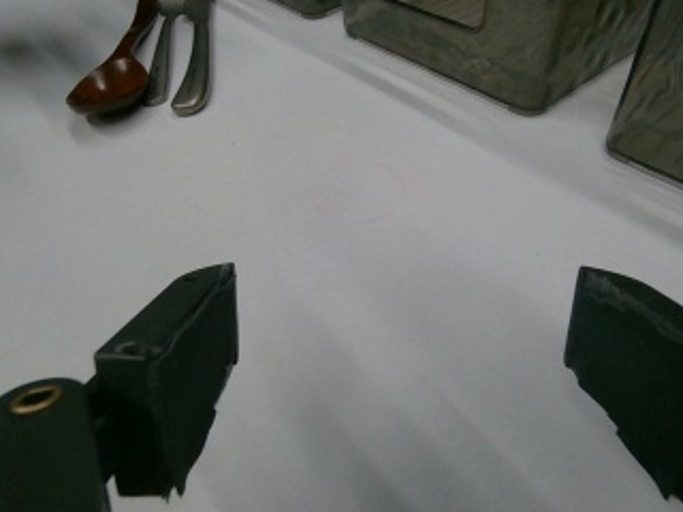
### Distance of the surface at (x=481, y=214) from the lens (cm)?
18.0

### Report the depth value at the surface at (x=28, y=35). Give it in cm.
36.3

### How far away from the viewer does the surface at (x=56, y=146) sit (cm)?
25.2

### Find the distance between the surface at (x=410, y=389) and the camera. Give it in cm.
13.6

### The surface at (x=622, y=30) is how far from the camera (cm)?
22.6

### Estimate the true distance between the surface at (x=622, y=30) and the surface at (x=481, y=214). Give it in cm.
13.7

